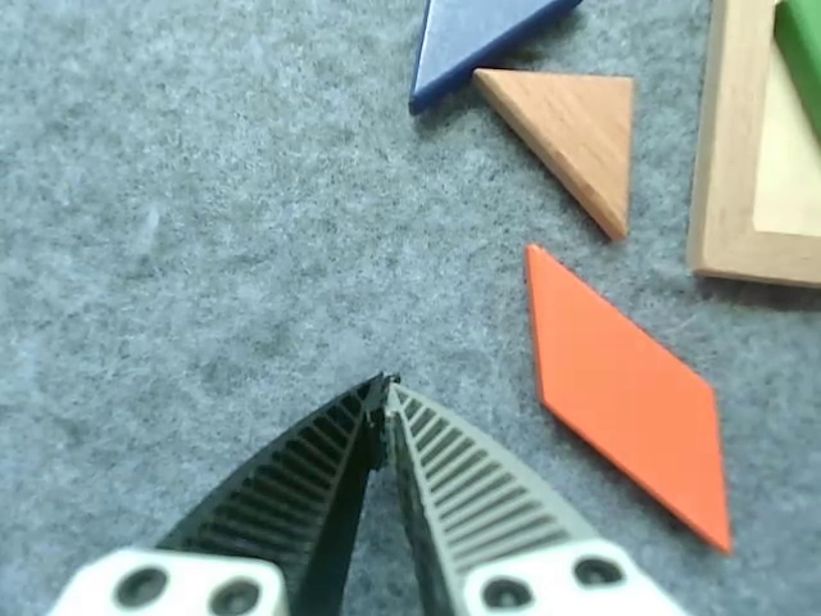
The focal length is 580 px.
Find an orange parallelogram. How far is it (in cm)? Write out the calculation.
Pixel: (611, 381)
Edge pixels: (592, 444), (668, 352)
Size in pixels = sqrt((668 - 592)^2 + (444 - 352)^2) = 119 px
Actual size ≈ 2.5 cm
Distance from the camera = focal length * actual size / size in pixels = 580 * 2.5 / 119 = 12.2 cm
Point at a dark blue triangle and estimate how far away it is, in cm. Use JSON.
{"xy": [466, 32], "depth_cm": 12.5}
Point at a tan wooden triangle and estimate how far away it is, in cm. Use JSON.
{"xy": [574, 118], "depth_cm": 12.4}
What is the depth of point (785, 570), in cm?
12.6
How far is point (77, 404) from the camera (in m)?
0.135
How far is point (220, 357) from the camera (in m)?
0.134
